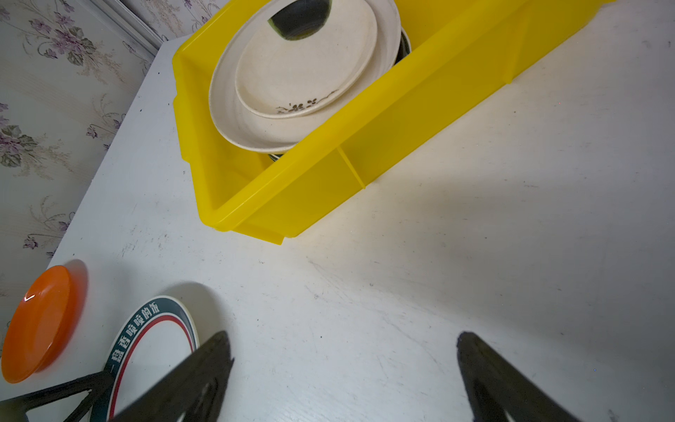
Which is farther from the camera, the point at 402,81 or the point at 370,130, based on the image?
the point at 370,130

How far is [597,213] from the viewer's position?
0.165m

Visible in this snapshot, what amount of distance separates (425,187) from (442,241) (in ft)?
0.158

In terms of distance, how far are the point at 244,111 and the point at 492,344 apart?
0.958ft

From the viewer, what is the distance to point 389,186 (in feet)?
0.752

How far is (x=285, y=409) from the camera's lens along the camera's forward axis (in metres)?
0.200

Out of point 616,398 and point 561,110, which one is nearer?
point 616,398

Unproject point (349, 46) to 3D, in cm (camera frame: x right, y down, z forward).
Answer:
(0.8, -14.9, 23.1)

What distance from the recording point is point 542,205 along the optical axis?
178mm

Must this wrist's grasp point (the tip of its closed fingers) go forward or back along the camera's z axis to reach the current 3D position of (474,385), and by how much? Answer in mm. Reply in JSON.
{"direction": "back", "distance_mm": 25}

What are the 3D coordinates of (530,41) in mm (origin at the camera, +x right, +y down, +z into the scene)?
(146, -122, 183)

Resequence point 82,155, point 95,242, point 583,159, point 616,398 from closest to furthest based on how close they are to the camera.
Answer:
point 616,398 → point 583,159 → point 95,242 → point 82,155

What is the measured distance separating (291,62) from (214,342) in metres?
0.257

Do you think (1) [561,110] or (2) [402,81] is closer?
(2) [402,81]

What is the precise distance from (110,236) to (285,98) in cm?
37.7

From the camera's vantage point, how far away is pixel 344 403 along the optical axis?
0.185m

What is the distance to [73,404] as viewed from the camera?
0.941ft

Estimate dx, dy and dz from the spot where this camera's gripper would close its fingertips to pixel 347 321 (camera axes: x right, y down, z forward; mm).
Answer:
(6, 40, 110)

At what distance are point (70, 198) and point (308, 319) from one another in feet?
2.009

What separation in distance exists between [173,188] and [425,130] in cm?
36.6

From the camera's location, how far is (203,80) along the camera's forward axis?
0.278 m

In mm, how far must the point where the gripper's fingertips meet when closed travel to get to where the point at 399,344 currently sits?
112

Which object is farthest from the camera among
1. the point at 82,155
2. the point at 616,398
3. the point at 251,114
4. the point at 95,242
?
the point at 82,155

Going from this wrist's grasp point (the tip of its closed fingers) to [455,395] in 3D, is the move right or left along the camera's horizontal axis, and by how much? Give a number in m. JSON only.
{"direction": "right", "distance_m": 0.040}

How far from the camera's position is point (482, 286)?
0.579 ft

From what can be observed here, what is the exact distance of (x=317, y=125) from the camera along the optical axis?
0.216m

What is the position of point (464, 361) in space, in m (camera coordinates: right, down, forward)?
(0.041, 0.048, 0.079)
